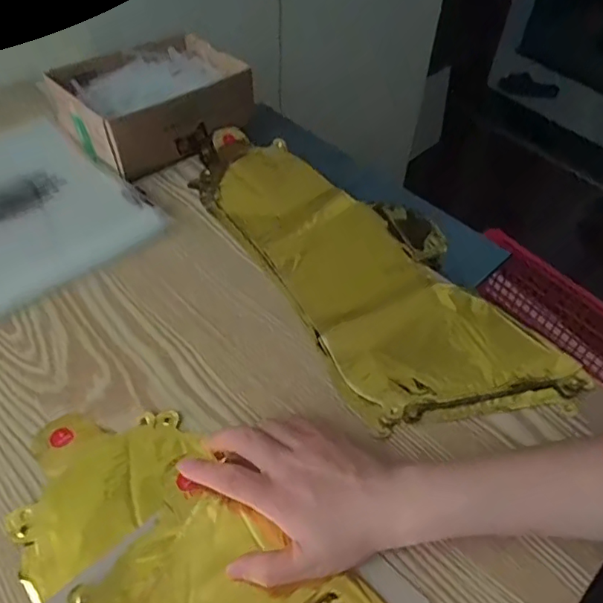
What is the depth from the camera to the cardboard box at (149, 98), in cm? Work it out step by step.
Edge pixels: (59, 122), (251, 70)
Physical span parallel to the image plane ~ 22.4 cm
Apparent span = sqrt((251 - 59)**2 + (122 - 70)**2) = 199 px
Focal length ~ 530 px
Depth = focal length * physical span / apparent span = 530 * 22.4 / 199 = 59.7 cm
